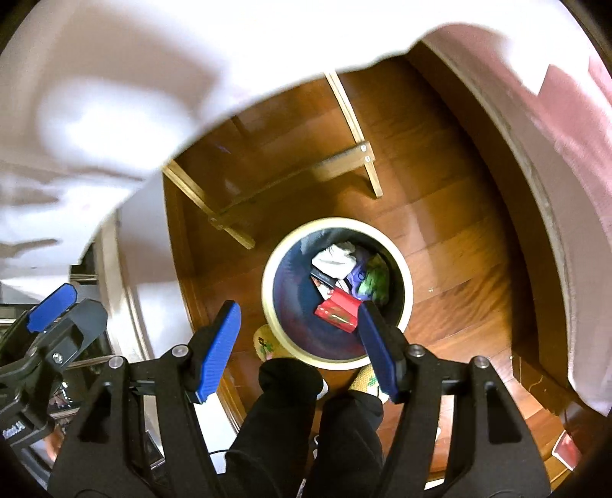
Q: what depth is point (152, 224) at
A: 68.3 centimeters.
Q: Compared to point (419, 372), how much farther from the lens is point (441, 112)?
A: 46.9 centimeters.
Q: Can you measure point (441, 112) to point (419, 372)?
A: 74.2 centimeters.
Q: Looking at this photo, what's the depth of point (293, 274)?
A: 47.1 centimeters.
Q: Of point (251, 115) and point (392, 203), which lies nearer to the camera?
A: Point (392, 203).
